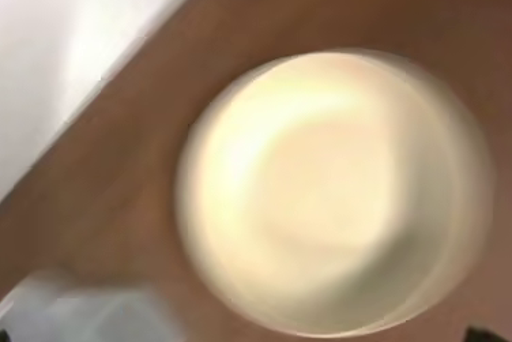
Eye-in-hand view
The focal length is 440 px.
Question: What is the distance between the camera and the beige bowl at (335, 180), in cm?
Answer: The depth is 35.3 centimeters.

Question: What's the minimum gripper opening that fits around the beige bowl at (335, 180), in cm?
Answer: That'd be about 24.6 centimeters.

